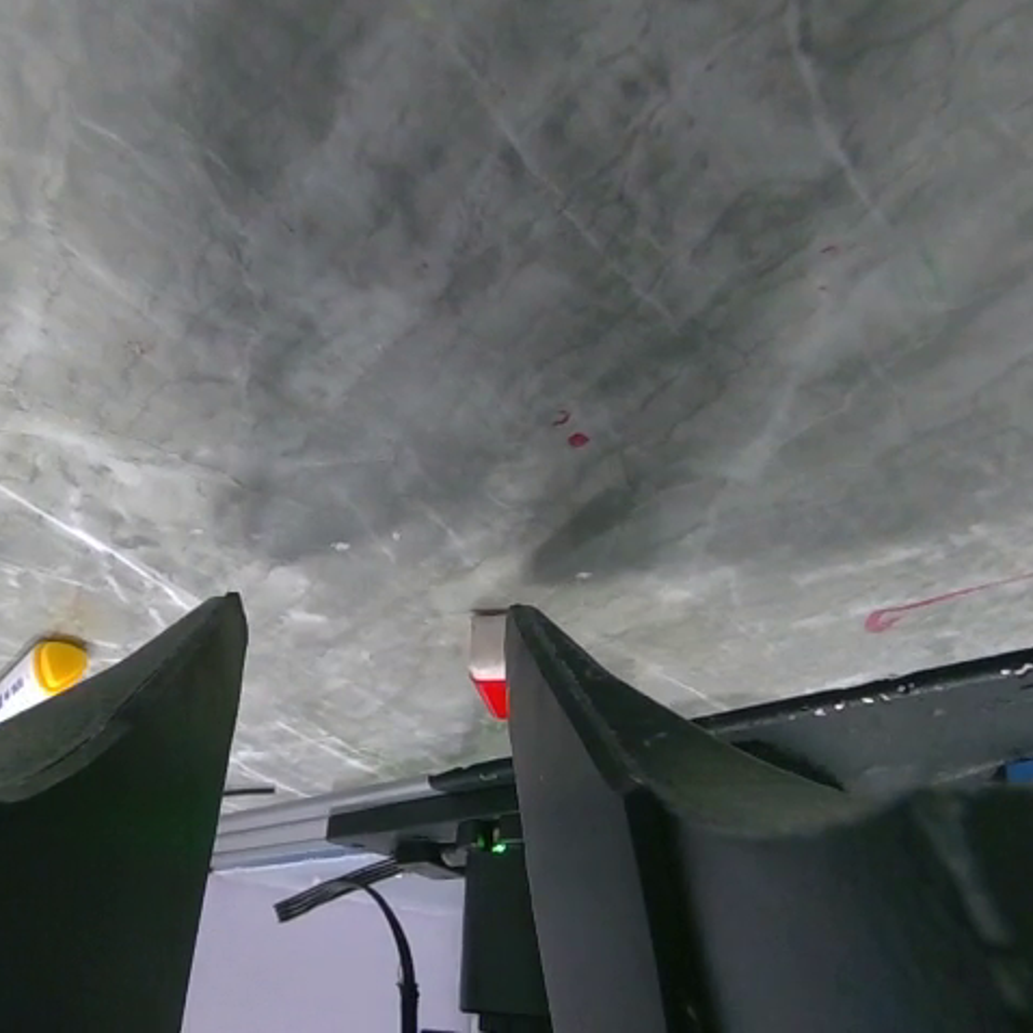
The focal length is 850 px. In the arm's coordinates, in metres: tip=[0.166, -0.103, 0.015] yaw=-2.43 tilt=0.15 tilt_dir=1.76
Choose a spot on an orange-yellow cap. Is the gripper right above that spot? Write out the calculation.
Orange-yellow cap: pixel (57, 660)
Where the gripper would land: (381, 560)
Error right in the image ≈ -0.079 m
Error up in the image ≈ -0.053 m
Image right, in the arm's axes = (cos(yaw), sin(yaw)) = (cos(-2.43), sin(-2.43)) = (-0.757, -0.653)
Image up, in the arm's axes = (-sin(yaw), cos(yaw)) = (0.653, -0.757)
Move = error right × image right + error up × image up = -0.079 × (-0.757, -0.653) + (-0.053) × (0.653, -0.757) = (0.025, 0.092) m
Goal = tip + move = (0.166, -0.103) + (0.025, 0.092) = (0.191, -0.011) m
Distance to move = √(0.025² + 0.092²) = 0.095 m
Lined up (within 0.02 m)? 0.095 ≥ 0.02, so no
